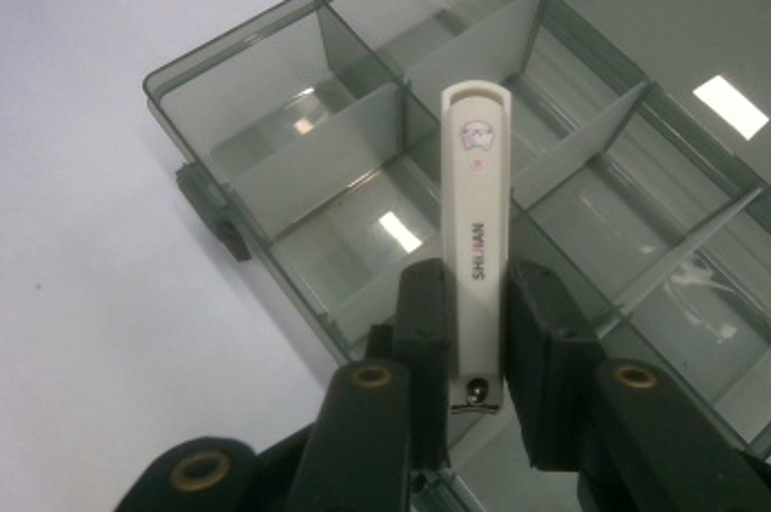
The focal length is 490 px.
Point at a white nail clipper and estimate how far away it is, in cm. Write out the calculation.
Pixel: (477, 101)
Edge pixels: (475, 81), (475, 408)
Apparent size = 408 - 81 = 327 px
Physical size ~ 6.1 cm
Distance = focal length * physical size / apparent size = 490 * 6.1 / 327 = 9.1 cm
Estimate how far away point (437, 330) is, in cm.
7.5
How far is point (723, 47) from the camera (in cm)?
21.0
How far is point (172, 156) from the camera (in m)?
0.18
